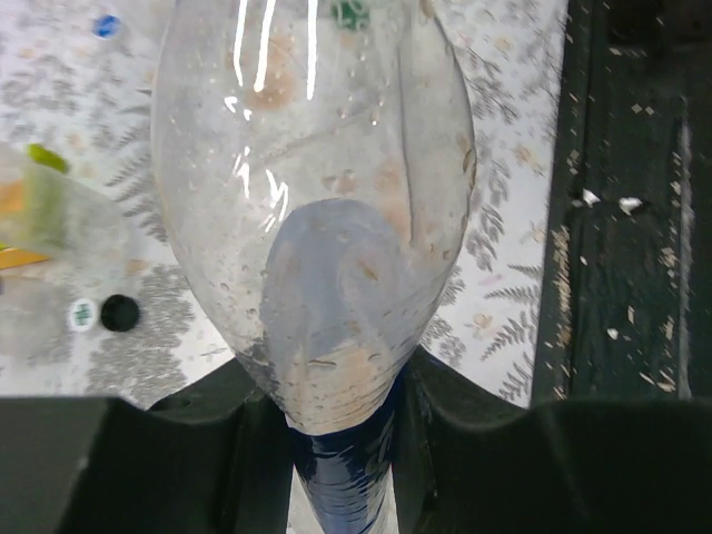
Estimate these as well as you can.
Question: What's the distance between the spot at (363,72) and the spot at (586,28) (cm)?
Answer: 37 cm or so.

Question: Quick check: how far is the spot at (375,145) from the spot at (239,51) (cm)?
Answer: I get 2 cm.

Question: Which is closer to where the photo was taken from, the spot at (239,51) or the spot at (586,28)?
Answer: I'd say the spot at (239,51).

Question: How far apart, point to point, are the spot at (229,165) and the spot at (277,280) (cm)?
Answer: approx 2 cm

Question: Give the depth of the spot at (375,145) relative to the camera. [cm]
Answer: The depth is 6 cm.

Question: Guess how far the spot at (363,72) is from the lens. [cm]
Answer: Depth: 6 cm.

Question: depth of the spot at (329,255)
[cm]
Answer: I'd say 6 cm.

